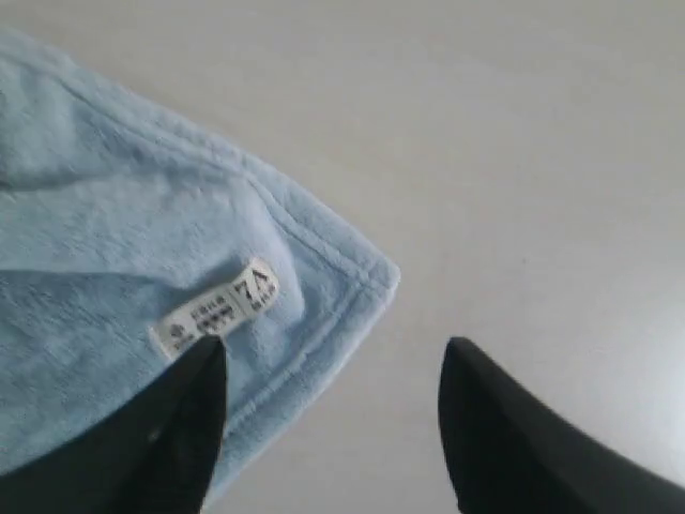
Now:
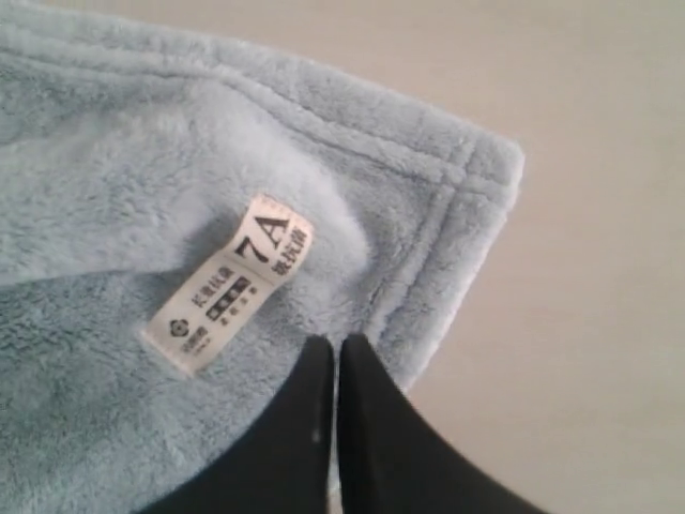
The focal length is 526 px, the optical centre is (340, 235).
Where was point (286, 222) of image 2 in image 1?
[266, 277]
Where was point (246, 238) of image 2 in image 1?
[244, 281]
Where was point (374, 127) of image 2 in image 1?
[323, 234]
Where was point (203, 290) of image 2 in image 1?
[201, 309]
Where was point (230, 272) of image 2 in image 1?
[223, 301]
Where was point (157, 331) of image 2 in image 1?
[162, 329]
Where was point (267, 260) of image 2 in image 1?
[250, 299]
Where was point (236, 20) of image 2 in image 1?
[256, 147]
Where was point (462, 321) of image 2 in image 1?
[349, 367]
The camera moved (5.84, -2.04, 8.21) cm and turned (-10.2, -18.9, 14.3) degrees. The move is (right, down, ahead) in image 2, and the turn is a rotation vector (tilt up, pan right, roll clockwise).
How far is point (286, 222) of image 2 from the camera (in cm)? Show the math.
Match in image 1: (266, 277)
Lens distortion: small
Corrected for the turn = (266, 277) rotated by (10.2, 18.9, -14.3) degrees = (441, 178)
Parallax in x = 441 − 286 = 155 px
Pixels from centre = 441 − 340 = 101 px
Depth = (focal length × move right − pixels from centre × move ahead) ÷ parallax = (526 × 5.84 − 101 × 8.21) ÷ 155 = (3071.84 − 829.21) ÷ 155 = 2242.63 ÷ 155 = 14.5 cm
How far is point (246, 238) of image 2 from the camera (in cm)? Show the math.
Match in image 1: (244, 281)
Lens distortion: small
Corrected for the turn = (244, 281) rotated by (10.2, 18.9, -14.3) degrees = (420, 188)
Parallax in x = 420 − 246 = 174 px
Pixels from centre = 420 − 340 = 80 px
Depth = (focal length × move right − pixels from centre × move ahead) ÷ parallax = (526 × 5.84 − 80 × 8.21) ÷ 174 = (3071.84 − 656.8) ÷ 174 = 2415.04 ÷ 174 = 13.9 cm
